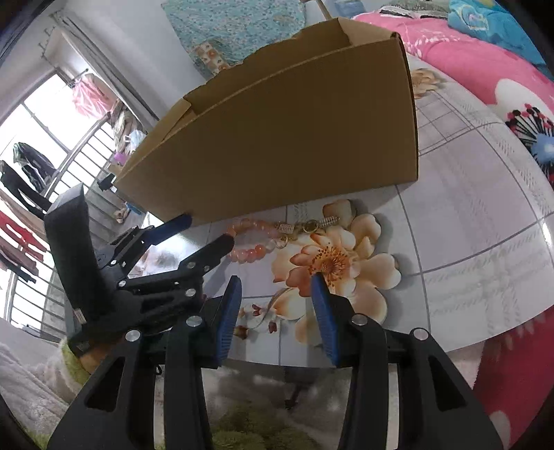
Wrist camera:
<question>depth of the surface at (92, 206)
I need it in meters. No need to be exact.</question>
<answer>1.78 meters</answer>
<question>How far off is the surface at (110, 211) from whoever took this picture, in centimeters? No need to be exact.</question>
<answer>197 centimeters</answer>
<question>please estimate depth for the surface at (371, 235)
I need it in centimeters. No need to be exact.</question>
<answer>14 centimeters</answer>
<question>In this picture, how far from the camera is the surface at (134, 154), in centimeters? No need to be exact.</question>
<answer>23 centimeters</answer>
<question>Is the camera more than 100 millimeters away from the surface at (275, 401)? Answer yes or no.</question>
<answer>yes</answer>
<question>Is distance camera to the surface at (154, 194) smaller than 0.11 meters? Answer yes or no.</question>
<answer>no</answer>
